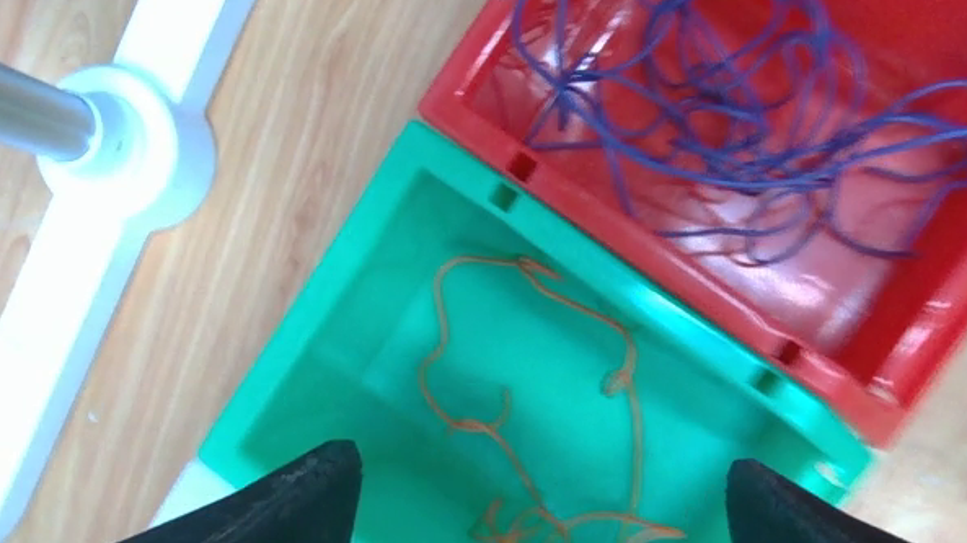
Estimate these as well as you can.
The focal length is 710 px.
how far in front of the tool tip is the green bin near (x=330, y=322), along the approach Approx. 6.4 cm.
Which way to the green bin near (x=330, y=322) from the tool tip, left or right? It's left for the green bin near (x=330, y=322).
